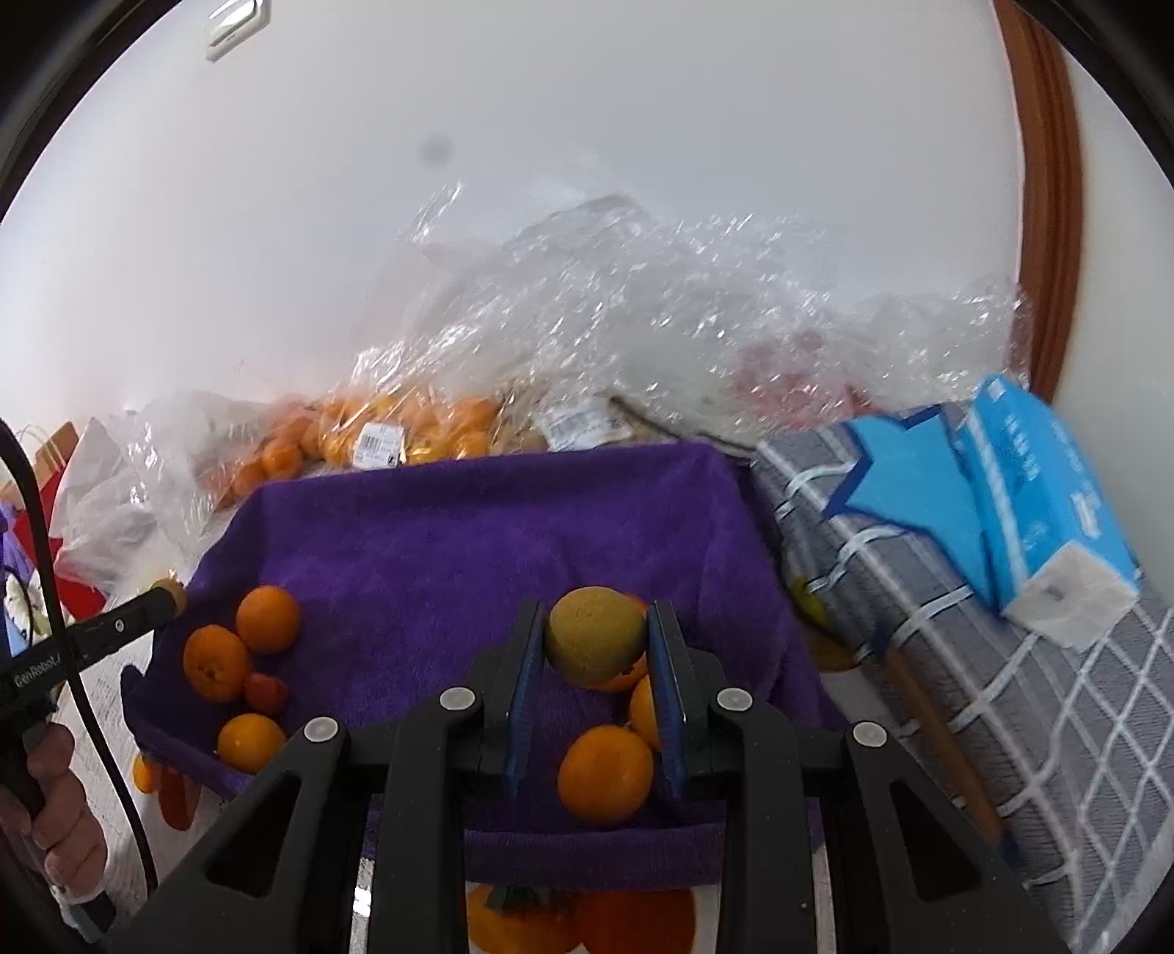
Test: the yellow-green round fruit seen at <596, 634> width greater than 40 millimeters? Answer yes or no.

no

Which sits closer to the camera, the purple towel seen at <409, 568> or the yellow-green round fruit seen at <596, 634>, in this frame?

the yellow-green round fruit

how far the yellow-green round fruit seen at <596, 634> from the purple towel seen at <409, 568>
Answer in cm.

17.7 centimeters

